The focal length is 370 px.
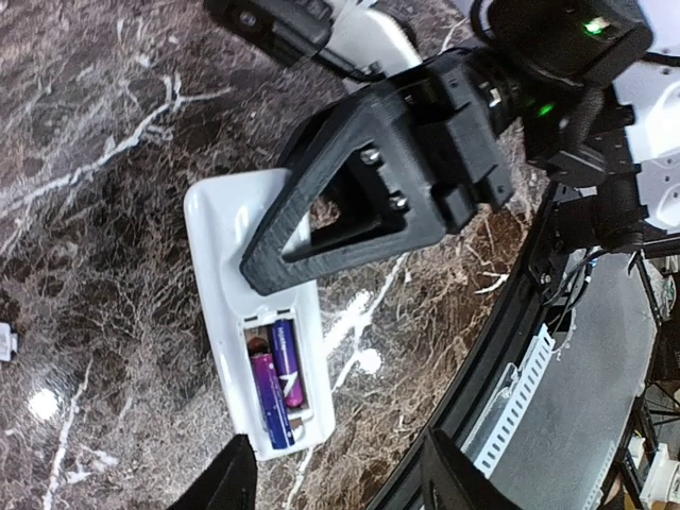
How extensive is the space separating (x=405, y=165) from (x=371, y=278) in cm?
16.3

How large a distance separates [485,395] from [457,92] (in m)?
0.311

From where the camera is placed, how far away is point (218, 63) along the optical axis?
25.3 centimetres

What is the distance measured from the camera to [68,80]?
0.201m

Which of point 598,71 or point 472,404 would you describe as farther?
point 472,404

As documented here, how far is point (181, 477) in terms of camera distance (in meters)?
0.206

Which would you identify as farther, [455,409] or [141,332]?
[455,409]

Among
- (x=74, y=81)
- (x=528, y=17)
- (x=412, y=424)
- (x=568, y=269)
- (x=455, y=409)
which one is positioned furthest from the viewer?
(x=568, y=269)

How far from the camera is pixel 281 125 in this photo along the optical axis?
0.270 m

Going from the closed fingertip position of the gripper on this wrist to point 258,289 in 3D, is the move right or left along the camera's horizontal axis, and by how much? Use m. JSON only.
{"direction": "left", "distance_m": 0.029}

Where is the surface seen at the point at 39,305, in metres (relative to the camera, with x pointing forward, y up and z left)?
(0.183, -0.032, 0.188)

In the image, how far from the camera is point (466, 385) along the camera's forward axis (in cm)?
31.9

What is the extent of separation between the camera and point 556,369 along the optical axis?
383 millimetres

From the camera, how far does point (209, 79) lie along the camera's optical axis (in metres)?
0.249

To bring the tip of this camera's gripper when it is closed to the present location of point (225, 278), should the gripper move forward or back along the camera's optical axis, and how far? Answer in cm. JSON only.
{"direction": "forward", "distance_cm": 4.1}

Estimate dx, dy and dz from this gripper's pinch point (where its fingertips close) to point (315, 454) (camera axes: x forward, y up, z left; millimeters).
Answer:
(157, -96, 14)

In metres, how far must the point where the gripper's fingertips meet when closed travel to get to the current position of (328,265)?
0.068

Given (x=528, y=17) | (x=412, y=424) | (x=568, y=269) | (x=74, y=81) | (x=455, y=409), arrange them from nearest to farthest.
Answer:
(x=528, y=17), (x=74, y=81), (x=412, y=424), (x=455, y=409), (x=568, y=269)

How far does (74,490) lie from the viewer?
6.75 inches

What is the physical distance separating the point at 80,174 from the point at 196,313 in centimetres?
12.6

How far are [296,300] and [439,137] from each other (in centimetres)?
8.3

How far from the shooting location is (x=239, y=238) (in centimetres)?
13.3

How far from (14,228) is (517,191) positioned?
0.481m

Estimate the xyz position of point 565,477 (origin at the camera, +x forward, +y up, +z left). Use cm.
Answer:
(38.6, -32.1, -34.1)

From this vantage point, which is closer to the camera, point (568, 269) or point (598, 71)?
point (598, 71)

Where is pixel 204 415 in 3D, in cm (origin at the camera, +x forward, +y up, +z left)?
(22.1, -10.8, 8.5)

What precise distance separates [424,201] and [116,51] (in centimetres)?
25.7
